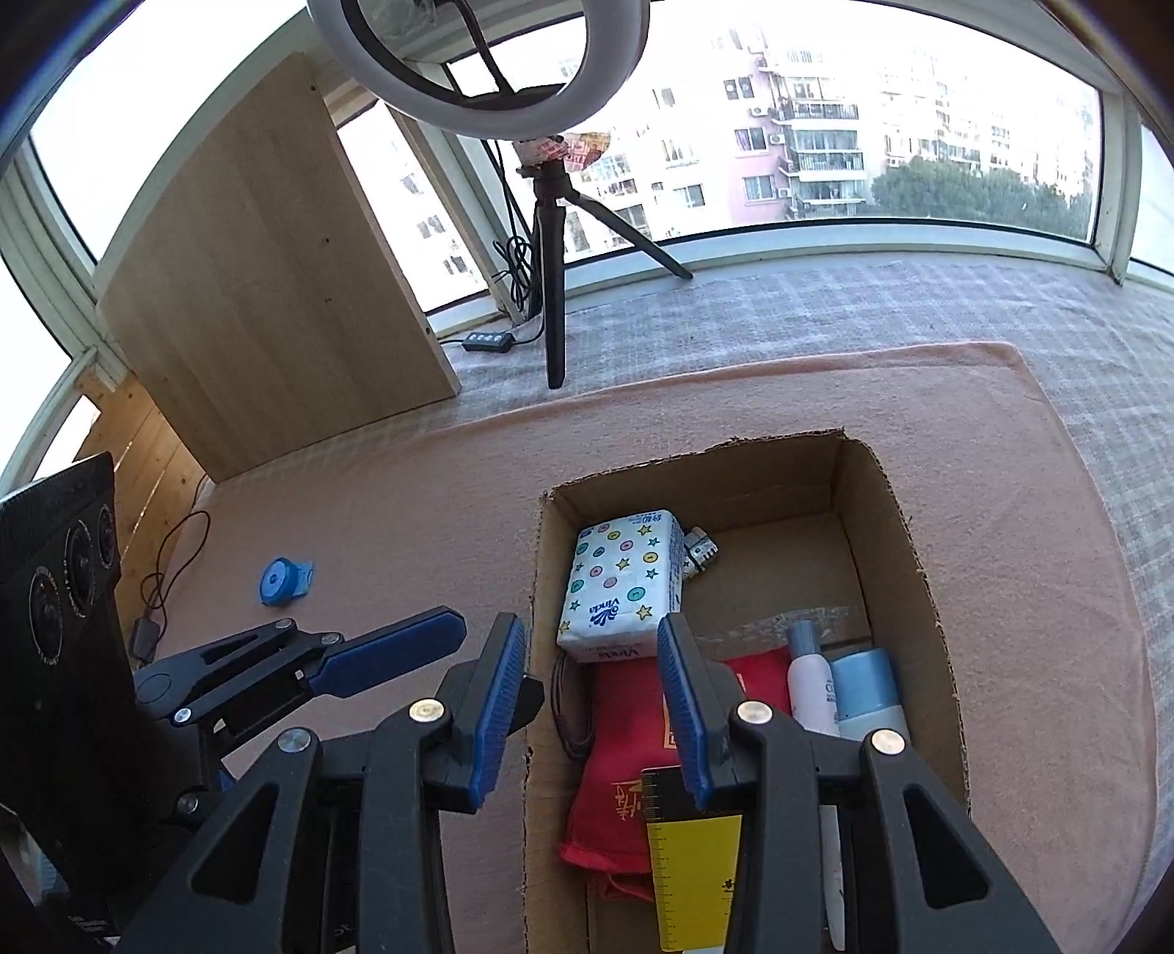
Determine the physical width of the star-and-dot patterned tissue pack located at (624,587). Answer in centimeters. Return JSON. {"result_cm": 5.7}
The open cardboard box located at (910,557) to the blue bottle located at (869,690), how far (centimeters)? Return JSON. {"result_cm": 6.0}
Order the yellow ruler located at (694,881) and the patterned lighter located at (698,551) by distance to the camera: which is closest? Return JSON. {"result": "yellow ruler"}
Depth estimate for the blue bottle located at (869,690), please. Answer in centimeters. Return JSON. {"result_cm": 15.7}
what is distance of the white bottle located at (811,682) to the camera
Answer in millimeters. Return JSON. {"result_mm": 163}
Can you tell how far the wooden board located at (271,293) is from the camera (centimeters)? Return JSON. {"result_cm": 34.6}
